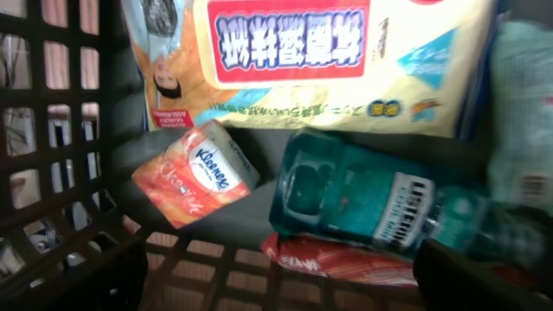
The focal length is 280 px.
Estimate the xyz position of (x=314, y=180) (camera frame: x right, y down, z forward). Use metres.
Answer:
(0.023, 0.016, 0.178)

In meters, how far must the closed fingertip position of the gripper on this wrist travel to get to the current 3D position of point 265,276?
0.112

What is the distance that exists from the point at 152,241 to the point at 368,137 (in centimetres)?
17.6

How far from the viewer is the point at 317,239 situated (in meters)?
0.179

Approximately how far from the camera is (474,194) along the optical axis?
177 millimetres

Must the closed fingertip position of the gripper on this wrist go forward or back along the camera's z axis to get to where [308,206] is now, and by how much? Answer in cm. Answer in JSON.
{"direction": "forward", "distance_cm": 8.7}

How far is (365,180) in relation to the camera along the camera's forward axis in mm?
178

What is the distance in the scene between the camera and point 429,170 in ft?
0.610

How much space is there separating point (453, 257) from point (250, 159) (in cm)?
15.4

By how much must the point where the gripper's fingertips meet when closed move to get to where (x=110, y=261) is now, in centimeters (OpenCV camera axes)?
(-4.6, -0.5, -1.8)

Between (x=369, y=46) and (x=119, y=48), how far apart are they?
6.46 inches

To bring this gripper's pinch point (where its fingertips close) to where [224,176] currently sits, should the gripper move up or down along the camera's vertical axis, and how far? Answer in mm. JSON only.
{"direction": "up", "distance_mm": 21}

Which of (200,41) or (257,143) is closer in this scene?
(200,41)

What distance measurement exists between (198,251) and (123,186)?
0.080 meters

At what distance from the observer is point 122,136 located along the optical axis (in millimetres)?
213

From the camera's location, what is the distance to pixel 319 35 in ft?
0.490

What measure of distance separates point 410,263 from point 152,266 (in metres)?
0.171

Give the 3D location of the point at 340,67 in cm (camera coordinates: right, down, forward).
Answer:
(3.5, -4.9, 15.7)

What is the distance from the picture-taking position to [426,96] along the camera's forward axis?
0.537ft

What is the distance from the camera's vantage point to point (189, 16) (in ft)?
0.476

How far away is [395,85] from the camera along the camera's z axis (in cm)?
16.1

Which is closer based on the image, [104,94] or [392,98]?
[392,98]

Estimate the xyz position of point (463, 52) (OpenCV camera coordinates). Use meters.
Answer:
(0.100, -0.056, 0.150)

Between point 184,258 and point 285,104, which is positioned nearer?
point 285,104

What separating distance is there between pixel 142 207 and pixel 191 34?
5.74 inches
